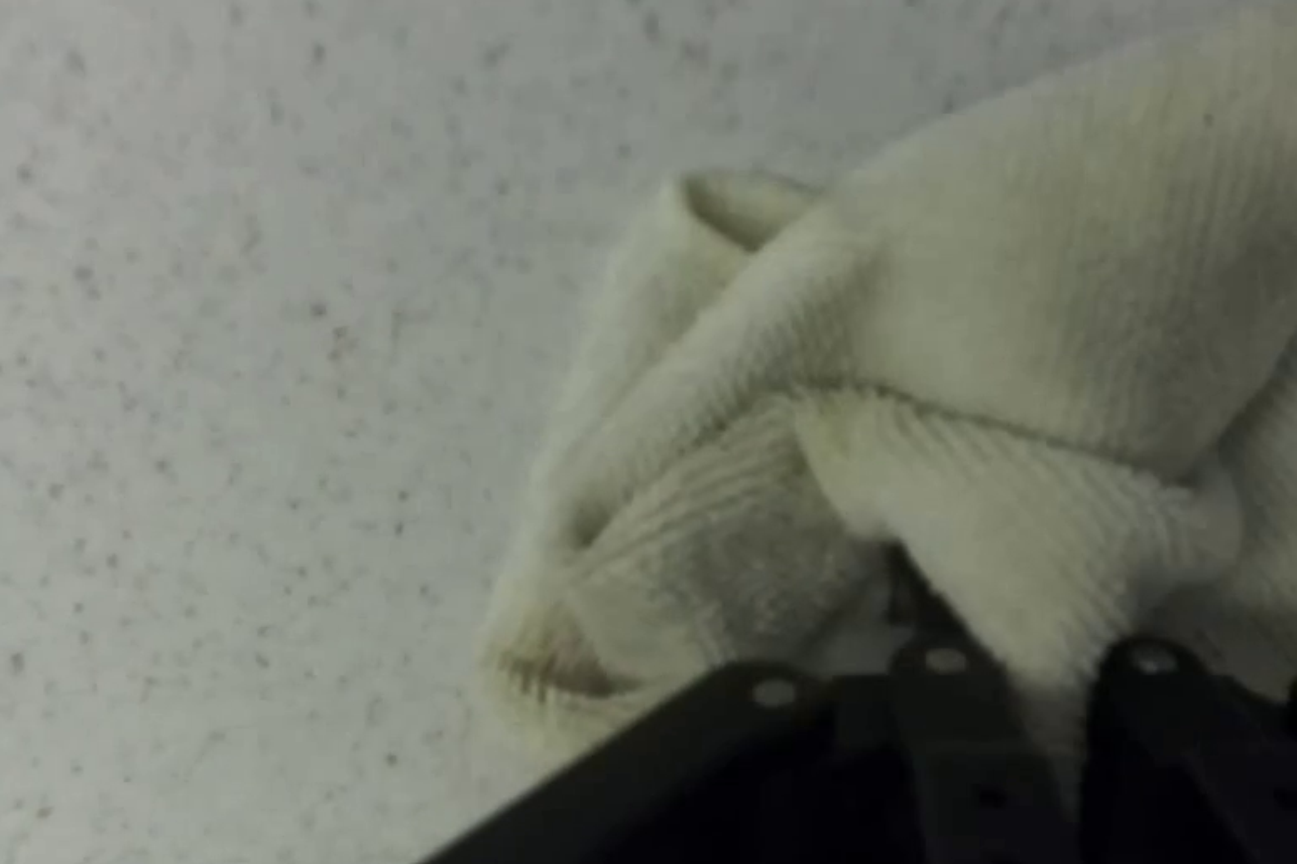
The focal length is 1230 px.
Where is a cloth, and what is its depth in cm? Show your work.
Pixel: (973, 361)
Edge pixels: (960, 113), (1092, 662)
Size in pixels = sqrt((1092 - 960)^2 + (662 - 113)^2) = 565 px
Actual size ≈ 6.6 cm
Depth = focal length * actual size / size in pixels = 1230 * 6.6 / 565 = 14.4 cm
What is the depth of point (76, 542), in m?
0.174
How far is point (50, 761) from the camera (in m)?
0.188
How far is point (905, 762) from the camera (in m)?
0.105
